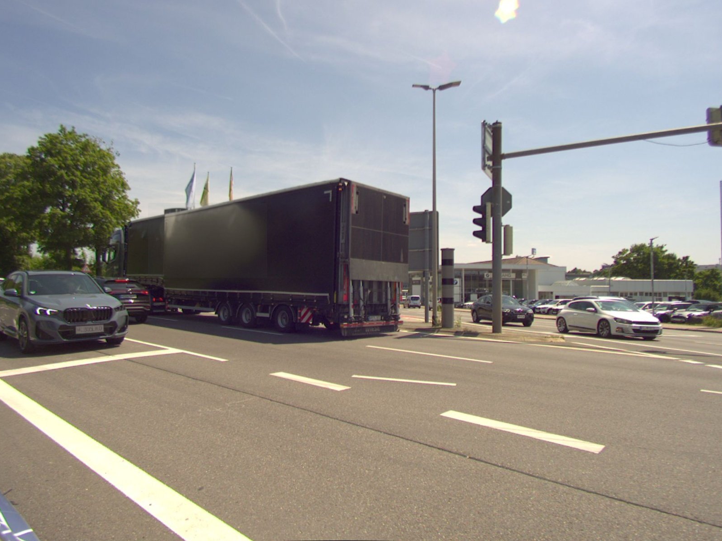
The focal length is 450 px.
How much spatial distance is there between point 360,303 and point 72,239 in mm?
43907

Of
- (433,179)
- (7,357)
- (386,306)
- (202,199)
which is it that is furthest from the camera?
(202,199)

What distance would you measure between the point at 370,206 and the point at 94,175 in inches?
1819

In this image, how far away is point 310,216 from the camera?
1198 cm

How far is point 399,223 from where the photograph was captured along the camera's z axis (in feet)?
37.8

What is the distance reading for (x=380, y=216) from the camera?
1096 centimetres

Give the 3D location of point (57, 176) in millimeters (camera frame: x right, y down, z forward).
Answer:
(-29938, -9014, 43303)

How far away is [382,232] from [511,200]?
5.03m

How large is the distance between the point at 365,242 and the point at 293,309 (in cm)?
306

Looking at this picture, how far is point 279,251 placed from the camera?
12837mm

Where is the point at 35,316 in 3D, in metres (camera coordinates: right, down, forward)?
(-6.11, 0.84, 8.24)

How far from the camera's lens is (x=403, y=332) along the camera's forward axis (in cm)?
1206

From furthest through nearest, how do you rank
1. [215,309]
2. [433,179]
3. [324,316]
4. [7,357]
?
[433,179]
[215,309]
[324,316]
[7,357]

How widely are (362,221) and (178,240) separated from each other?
364 inches

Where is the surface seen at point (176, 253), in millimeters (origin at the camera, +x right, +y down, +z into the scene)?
(-7081, -623, 16978)

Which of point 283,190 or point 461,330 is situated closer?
point 283,190

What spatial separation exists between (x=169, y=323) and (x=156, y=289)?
2.20m

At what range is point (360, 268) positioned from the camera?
10.8 metres

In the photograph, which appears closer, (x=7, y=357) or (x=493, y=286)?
(x=7, y=357)

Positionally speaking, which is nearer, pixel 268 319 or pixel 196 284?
pixel 268 319

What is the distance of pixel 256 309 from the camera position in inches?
529

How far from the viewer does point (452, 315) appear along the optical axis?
1438cm

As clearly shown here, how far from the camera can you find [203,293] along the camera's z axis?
610 inches
